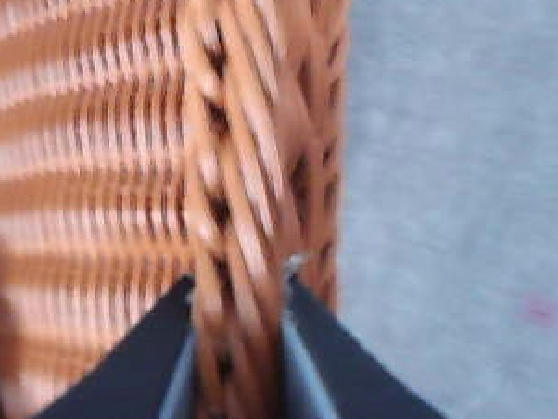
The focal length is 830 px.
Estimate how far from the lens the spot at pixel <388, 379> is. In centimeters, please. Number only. 10.0
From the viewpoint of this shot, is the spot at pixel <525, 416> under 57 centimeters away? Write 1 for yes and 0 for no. 1
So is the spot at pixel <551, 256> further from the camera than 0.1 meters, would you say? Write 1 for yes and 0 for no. 1
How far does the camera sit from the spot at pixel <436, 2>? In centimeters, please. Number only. 31.7
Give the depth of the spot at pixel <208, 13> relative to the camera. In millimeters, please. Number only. 114
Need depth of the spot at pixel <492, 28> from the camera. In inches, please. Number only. 12.1
